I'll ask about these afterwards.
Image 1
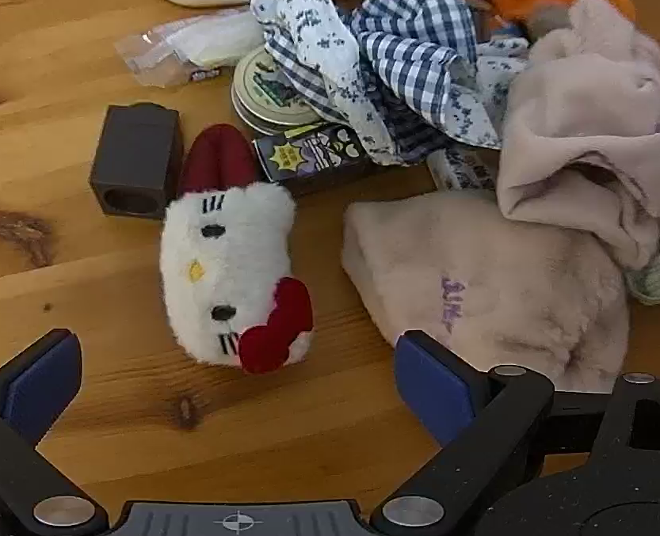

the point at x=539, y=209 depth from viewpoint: 8.3 in
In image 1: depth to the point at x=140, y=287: 9.7 in
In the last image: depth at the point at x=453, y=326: 8.6 in
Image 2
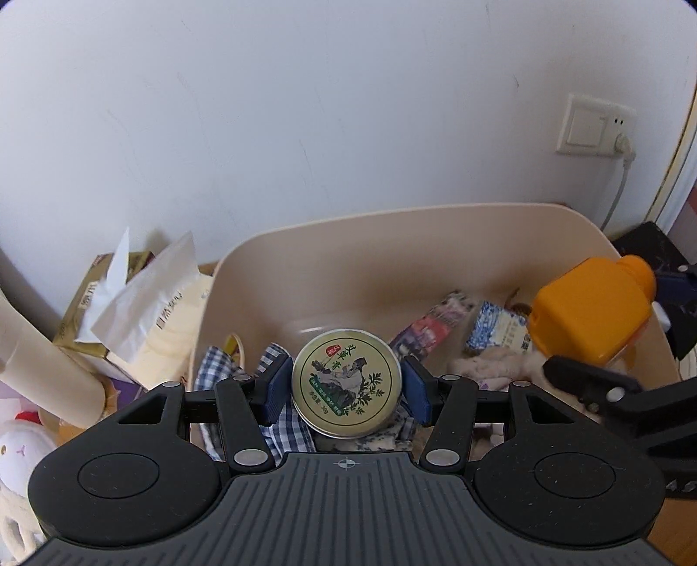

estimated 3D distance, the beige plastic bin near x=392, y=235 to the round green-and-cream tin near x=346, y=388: 6.0 in
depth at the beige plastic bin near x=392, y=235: 9.7 in
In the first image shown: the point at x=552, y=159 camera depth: 7.5 in
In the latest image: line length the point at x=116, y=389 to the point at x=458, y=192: 18.6 in
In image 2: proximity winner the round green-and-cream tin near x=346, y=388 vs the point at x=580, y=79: The round green-and-cream tin near x=346, y=388
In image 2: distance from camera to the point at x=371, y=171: 13.0 in
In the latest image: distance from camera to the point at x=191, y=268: 10.5 in
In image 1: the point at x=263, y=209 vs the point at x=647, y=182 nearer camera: The point at x=647, y=182
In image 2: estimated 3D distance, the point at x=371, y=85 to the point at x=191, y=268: 9.3 in
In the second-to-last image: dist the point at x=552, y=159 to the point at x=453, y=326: 2.8 in
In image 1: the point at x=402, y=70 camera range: 7.5 in
